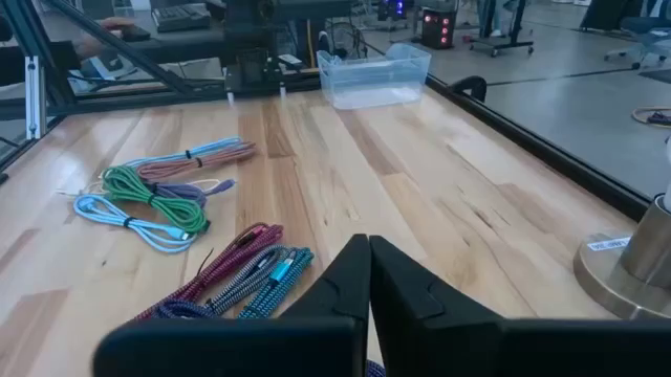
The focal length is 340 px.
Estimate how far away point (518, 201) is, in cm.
38.0
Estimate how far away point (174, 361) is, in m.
0.036
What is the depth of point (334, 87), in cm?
60.7
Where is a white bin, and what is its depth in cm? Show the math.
Location: (373, 82)
Endpoints: (374, 58), (378, 104)
Size in the image = sqrt((378 - 374)^2 + (104 - 58)^2) = 46 px
Real size ≈ 8.4 cm
Distance from the camera = focal length * real size / size in the image = 340 * 8.4 / 46 = 62.1 cm
